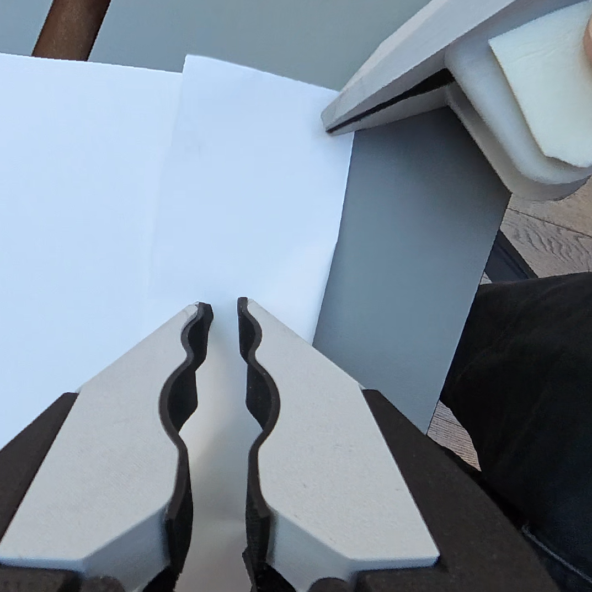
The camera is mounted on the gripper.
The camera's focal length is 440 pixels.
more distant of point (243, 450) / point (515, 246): Point (515, 246)
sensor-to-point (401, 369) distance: 15.7 cm
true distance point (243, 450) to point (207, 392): 2.3 cm
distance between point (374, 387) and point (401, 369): 1.1 cm
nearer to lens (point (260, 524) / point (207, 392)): Point (260, 524)
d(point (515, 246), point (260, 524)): 115.1 cm
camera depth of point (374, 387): 15.5 cm
